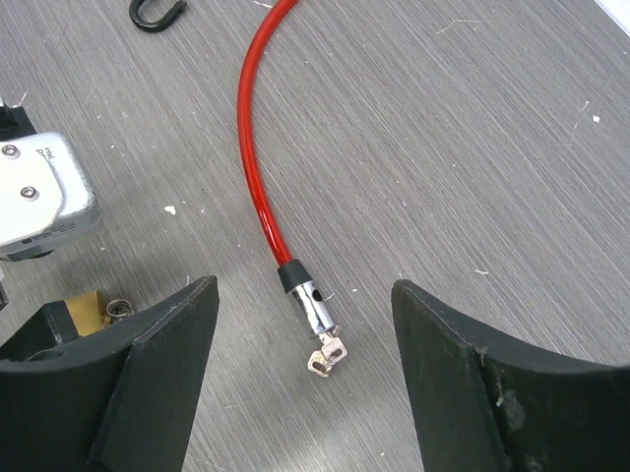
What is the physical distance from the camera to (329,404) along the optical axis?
295 mm

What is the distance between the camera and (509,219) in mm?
348

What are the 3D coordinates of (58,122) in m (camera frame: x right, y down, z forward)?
(-0.229, -0.108, 0.349)

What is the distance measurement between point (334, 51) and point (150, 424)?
0.386 metres

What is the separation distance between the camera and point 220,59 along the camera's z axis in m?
0.378

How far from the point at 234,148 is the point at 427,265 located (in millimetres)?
200

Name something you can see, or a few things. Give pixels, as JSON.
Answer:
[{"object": "red cable", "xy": [251, 147]}]

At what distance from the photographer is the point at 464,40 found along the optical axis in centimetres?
40.3

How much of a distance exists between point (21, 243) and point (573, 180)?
1.391ft

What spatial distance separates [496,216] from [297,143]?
0.193m

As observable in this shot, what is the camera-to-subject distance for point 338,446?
0.287m

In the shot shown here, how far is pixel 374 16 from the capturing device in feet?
1.328

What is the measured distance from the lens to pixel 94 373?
0.065m

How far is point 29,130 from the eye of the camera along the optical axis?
0.512ft

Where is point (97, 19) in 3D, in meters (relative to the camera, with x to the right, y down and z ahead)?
(-0.212, -0.222, 0.384)

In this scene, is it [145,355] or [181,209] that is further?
[181,209]

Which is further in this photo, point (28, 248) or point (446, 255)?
point (446, 255)

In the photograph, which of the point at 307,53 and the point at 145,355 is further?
the point at 307,53
